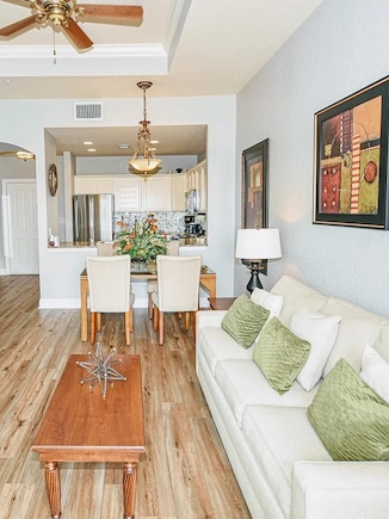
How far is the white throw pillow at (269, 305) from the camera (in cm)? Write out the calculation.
Endpoints: (250, 297), (282, 307)
Actual span ≈ 24.0 cm
Apparent span = √((282 - 250)² + (307 - 297)²) = 34 px
Focal length ≈ 430 px
Distance = focal length · actual span / apparent span = 430 · 24.0 / 34 = 303.5 cm
